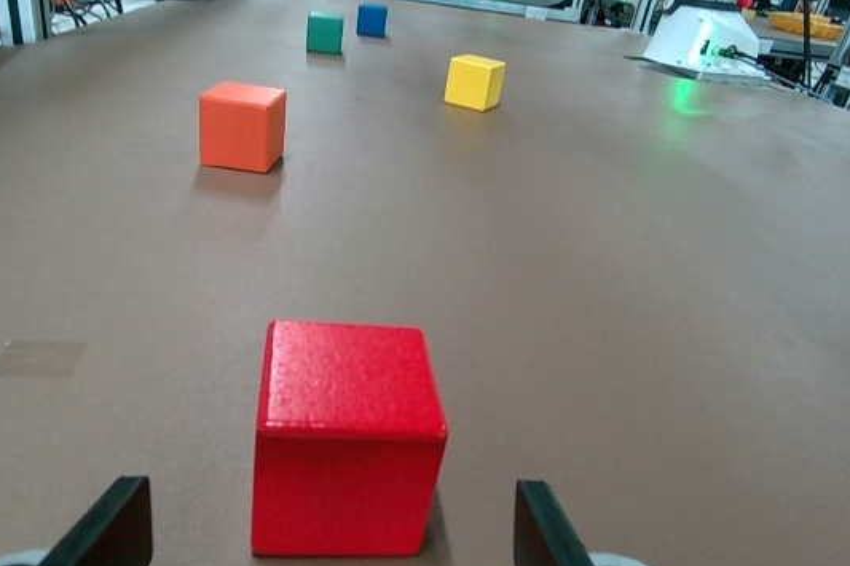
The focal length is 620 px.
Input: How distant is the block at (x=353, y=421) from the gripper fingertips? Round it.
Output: 1 inch
